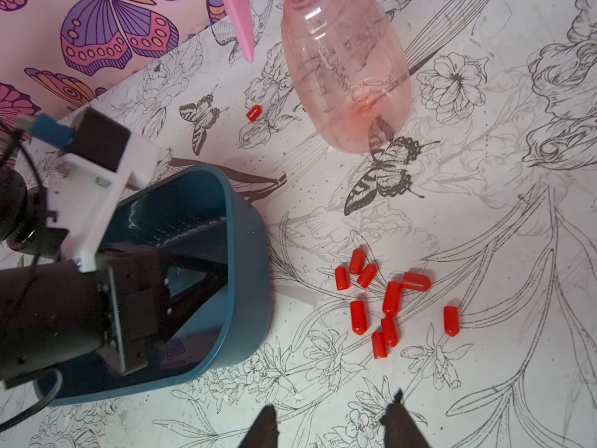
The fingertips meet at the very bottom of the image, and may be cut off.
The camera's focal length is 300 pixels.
[request] What lateral offset separates the pink spray bottle at (346, 80) from the gripper's fingertips? In cm, please.
[reply] Right by 0.8 centimetres.
[request] Identify whether the end effector should move up or down in the wrist image to point at the stray sleeve at (253, 112).
[reply] Up.
[request] if the hand moves 20 centimetres straight ahead, does it still fall short of the pink spray bottle at (346, 80)
Yes or no?
[reply] No.
[request] Up or down from the gripper's aim in the wrist cam: how far to the pink spray bottle at (346, 80)? In cm, please.
[reply] Up by 9.3 centimetres.
